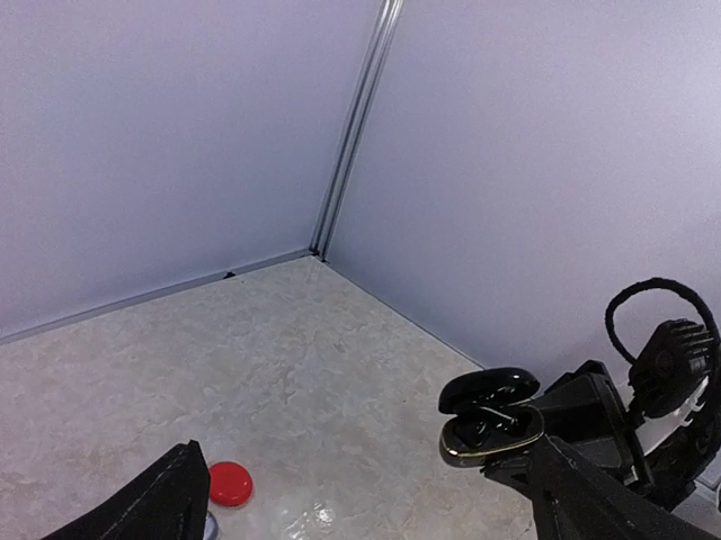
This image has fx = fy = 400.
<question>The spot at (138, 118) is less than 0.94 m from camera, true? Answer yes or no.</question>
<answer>Yes</answer>
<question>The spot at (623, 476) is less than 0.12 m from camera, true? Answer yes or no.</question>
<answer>No</answer>
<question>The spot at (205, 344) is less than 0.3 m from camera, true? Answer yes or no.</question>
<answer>No</answer>
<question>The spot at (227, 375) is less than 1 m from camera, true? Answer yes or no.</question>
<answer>Yes</answer>
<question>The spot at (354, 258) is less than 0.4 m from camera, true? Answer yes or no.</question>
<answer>No</answer>
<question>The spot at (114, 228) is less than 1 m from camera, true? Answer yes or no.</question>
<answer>Yes</answer>
